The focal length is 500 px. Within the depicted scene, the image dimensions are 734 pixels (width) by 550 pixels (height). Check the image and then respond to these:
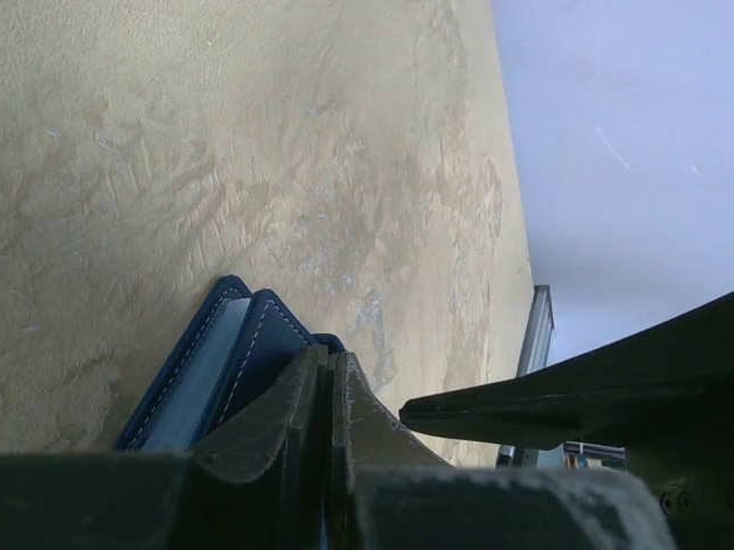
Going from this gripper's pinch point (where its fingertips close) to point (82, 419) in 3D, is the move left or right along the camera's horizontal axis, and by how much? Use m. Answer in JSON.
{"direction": "left", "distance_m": 0.057}

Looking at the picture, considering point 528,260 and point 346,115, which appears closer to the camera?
point 346,115

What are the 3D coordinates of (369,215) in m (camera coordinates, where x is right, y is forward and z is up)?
(0.001, 0.245, 0.029)

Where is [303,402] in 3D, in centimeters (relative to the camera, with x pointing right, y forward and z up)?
(-1.3, 9.8, -2.5)

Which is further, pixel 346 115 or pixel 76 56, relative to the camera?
pixel 346 115

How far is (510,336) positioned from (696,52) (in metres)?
0.31

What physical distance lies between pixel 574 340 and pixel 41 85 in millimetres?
736

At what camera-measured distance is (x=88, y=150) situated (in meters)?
0.12

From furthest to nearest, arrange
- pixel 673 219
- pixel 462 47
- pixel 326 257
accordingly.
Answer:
pixel 673 219 → pixel 462 47 → pixel 326 257

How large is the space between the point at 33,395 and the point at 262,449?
6.6 centimetres

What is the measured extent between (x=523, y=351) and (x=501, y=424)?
17.85 inches

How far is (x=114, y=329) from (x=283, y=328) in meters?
0.04

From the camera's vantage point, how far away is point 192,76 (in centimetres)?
14.6

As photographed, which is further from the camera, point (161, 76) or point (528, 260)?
point (528, 260)

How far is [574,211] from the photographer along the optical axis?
0.59 m

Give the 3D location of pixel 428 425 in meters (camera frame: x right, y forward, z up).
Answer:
(0.020, 0.161, -0.049)

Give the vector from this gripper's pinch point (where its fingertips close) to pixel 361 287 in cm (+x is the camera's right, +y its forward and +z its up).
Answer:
(0.9, 9.0, 1.9)

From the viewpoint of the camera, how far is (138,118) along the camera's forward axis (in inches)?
5.13

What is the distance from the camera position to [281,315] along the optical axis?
14.2 centimetres

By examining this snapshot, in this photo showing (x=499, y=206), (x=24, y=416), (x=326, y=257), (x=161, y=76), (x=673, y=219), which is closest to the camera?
(x=24, y=416)

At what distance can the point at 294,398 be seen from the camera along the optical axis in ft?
0.32

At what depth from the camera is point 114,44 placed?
124 mm

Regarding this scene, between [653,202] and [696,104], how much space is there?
0.11 metres

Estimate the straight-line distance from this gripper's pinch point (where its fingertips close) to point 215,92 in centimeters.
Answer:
9.1

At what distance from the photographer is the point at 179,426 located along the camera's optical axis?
121mm

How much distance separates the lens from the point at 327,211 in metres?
0.21

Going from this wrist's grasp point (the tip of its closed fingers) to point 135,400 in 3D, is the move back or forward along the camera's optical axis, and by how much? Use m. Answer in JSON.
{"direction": "back", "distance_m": 0.019}
